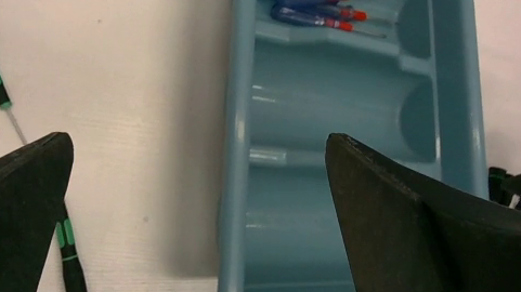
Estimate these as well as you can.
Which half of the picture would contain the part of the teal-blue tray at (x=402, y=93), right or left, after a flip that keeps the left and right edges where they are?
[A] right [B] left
[A]
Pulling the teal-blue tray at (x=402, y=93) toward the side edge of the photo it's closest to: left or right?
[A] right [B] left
[A]
